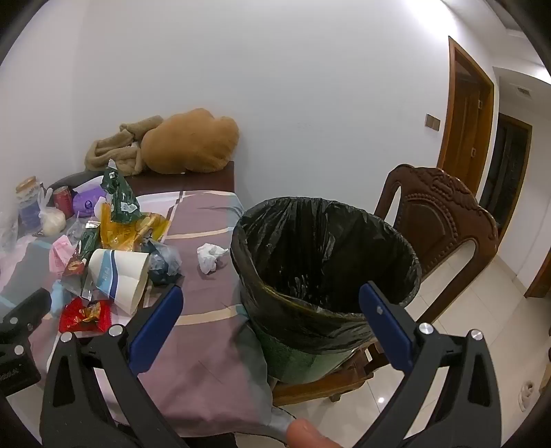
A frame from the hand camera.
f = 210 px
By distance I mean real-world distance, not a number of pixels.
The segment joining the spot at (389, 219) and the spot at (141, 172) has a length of 58.9 inches.
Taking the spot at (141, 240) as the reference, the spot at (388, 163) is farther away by 32.3 inches.
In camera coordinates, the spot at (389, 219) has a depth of 52.1 inches.
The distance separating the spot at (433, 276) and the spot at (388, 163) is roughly 48.7 inches.
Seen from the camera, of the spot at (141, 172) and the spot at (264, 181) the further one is the spot at (264, 181).
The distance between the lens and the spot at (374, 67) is 31.2 inches.
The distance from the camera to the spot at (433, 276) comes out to 59.5 inches.
